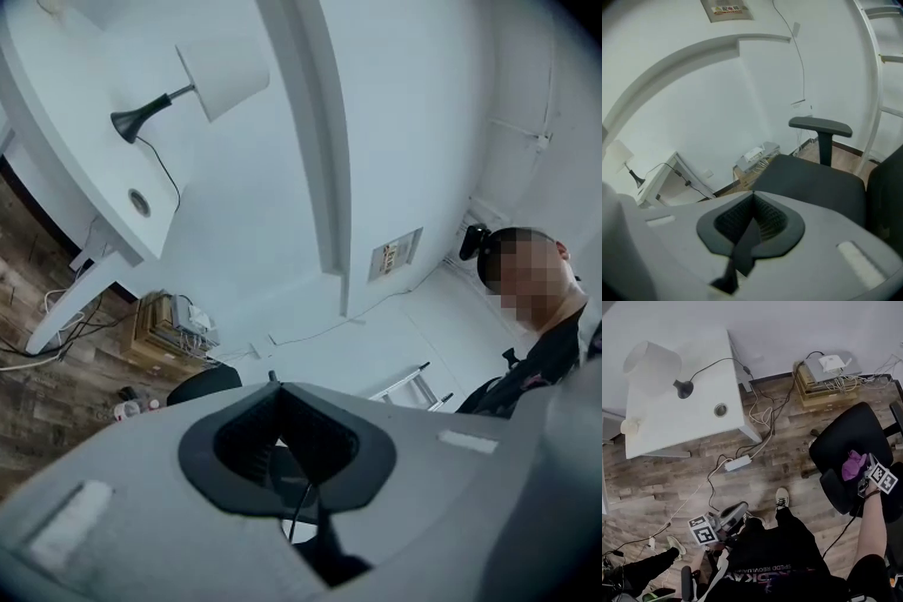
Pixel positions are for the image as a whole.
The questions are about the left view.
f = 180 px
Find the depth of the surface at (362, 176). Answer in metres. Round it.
I'd say 0.8 metres.

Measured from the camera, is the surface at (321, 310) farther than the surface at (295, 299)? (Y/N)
Y

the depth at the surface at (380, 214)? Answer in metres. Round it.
1.0 metres, roughly.

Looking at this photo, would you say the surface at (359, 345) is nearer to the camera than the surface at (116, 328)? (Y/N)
N

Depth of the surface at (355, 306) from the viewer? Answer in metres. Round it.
I'd estimate 1.7 metres.

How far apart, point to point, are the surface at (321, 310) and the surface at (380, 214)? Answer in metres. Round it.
Estimated: 1.0 metres.

